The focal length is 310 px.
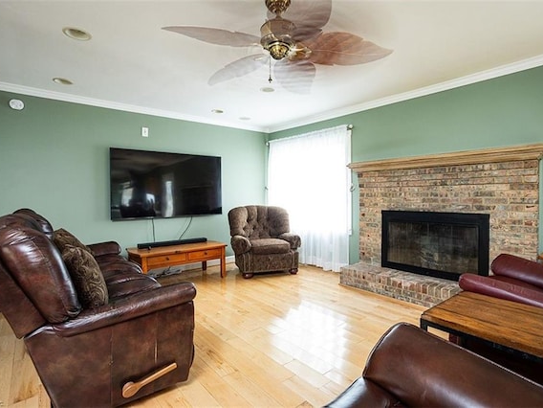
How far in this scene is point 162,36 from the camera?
2.47 m

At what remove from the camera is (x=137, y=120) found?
14.6 feet

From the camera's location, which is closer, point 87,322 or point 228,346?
point 87,322

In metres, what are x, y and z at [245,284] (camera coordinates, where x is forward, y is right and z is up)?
(4.07, -0.35, -1.07)

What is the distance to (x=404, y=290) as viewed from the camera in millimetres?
3352

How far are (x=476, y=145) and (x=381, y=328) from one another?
224cm

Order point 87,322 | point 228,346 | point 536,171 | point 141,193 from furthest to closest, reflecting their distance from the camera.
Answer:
point 141,193 → point 536,171 → point 228,346 → point 87,322

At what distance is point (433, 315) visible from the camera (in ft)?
4.94

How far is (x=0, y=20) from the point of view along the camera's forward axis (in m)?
2.25

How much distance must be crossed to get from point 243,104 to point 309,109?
1009 mm

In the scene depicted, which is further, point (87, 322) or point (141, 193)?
point (141, 193)

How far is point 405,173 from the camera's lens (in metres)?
3.81

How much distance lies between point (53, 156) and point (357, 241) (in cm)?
415

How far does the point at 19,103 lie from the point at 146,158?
58.0 inches

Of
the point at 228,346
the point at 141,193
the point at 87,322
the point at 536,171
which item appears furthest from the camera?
the point at 141,193

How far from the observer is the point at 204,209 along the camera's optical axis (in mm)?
4948

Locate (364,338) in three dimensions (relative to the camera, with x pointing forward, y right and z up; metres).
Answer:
(2.49, 0.76, -1.10)

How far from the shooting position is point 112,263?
3.06 m

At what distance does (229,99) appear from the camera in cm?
405

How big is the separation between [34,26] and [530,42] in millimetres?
3981

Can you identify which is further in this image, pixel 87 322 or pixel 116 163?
pixel 116 163

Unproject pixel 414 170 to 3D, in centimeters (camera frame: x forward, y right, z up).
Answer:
(373, 175, 42)

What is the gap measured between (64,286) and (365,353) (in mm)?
1989
